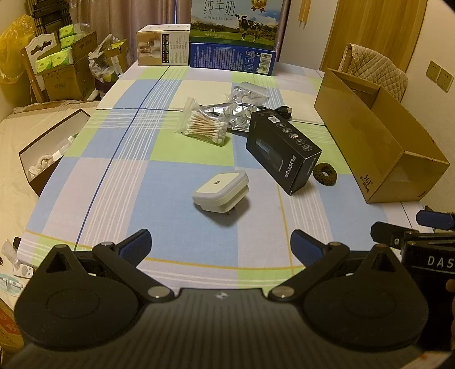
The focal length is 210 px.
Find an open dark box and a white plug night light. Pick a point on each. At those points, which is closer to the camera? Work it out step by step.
Open dark box: at (48, 150), depth ≈ 64.8 cm
White plug night light: at (220, 190), depth ≈ 25.0 cm
Compare the depths: 25.0 < 64.8
Closer to the camera: white plug night light
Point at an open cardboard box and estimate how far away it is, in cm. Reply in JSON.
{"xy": [378, 136], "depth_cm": 28.9}
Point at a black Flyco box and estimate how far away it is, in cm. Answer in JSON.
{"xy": [283, 152], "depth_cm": 30.2}
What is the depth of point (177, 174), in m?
0.334
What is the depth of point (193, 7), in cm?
47.3
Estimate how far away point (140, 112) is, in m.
0.443
